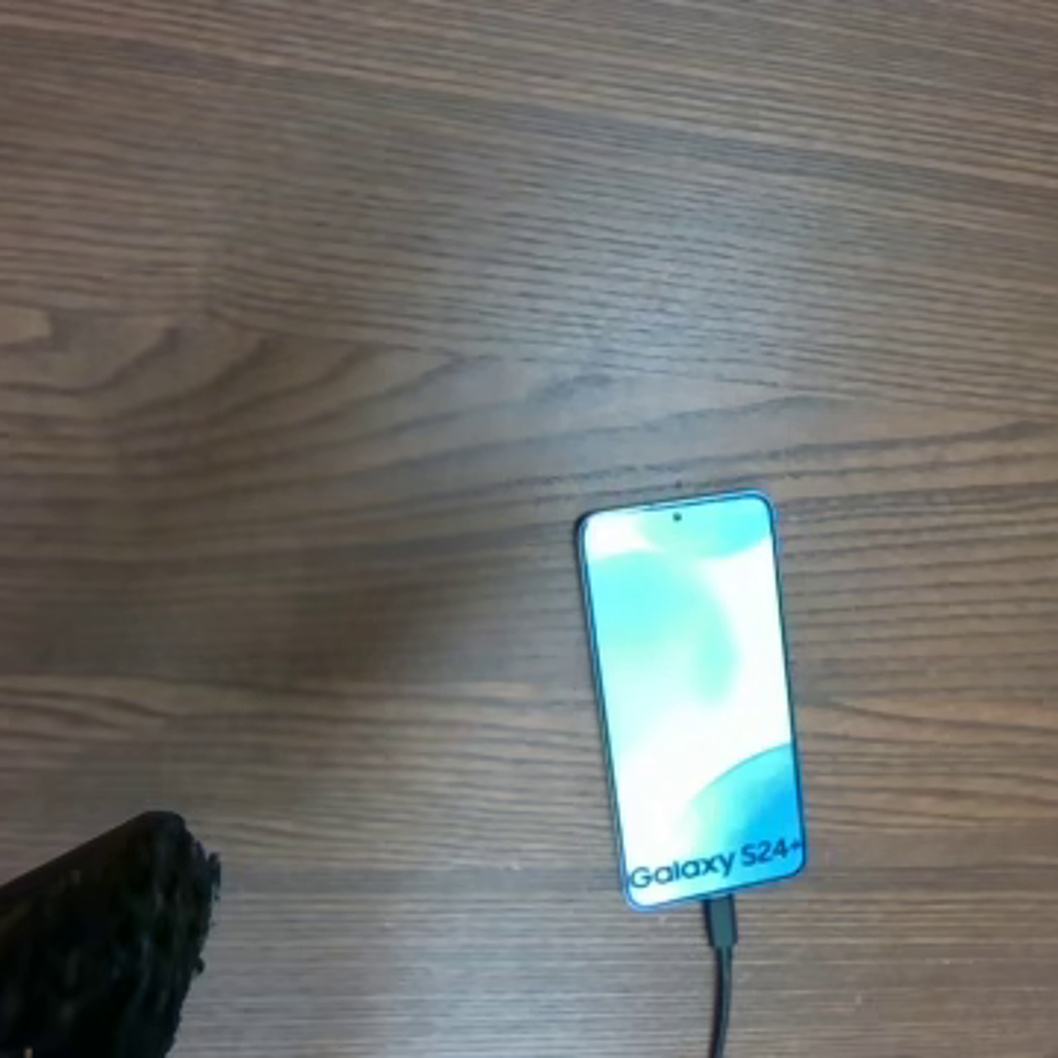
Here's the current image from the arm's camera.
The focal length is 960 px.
Roughly how long would you say the phone at column 677, row 556 is? Answer in mm. -> About 157 mm
gripper aperture needed for the phone at column 677, row 556? Answer in mm. -> About 73 mm
What distance separates the phone at column 677, row 556 from the camera? Answer in mm. -> About 361 mm
